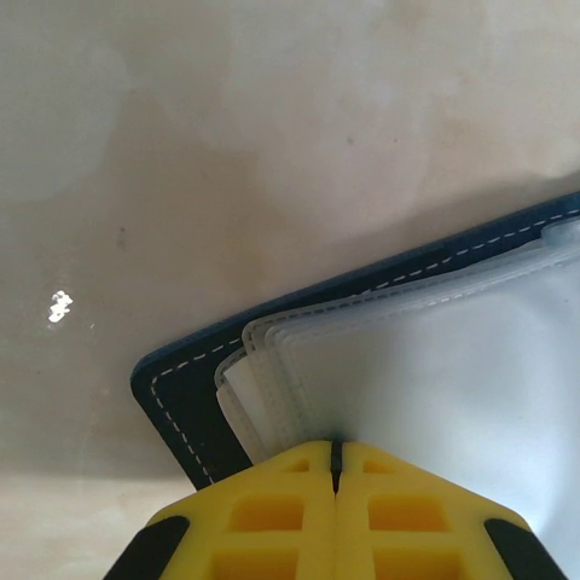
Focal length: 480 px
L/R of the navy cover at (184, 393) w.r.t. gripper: Left
